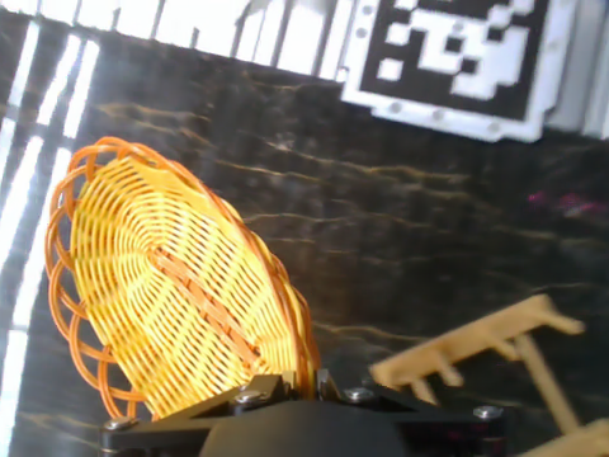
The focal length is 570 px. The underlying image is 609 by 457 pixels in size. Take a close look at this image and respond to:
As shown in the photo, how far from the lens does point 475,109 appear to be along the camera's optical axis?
0.502 meters

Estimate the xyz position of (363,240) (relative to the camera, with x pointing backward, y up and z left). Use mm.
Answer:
(-510, -11, -53)

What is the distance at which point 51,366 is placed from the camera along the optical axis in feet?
1.771

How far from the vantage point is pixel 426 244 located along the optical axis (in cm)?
50.3

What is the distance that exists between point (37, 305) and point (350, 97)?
1.148ft

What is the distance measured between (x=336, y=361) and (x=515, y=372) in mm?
152

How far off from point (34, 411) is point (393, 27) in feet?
1.584

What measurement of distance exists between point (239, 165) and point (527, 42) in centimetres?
27.9

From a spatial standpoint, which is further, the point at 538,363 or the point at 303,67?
the point at 303,67

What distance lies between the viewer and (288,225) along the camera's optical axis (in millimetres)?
519

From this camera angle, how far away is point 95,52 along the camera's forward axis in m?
0.552

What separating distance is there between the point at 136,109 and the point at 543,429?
1.503 feet

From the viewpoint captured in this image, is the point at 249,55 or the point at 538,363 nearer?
the point at 538,363

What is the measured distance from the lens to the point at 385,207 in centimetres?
50.9

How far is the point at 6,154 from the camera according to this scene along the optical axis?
55.6 centimetres

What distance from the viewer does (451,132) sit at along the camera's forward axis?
506mm

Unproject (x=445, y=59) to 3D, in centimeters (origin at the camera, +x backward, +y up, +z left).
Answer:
(-50.9, 15.1, -12.6)

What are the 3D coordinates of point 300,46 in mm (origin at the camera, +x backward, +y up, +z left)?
(-530, 169, 4)

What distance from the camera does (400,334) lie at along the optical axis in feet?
1.641

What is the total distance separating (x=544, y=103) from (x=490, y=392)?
0.832 ft

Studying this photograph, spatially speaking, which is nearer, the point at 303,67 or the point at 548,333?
the point at 548,333
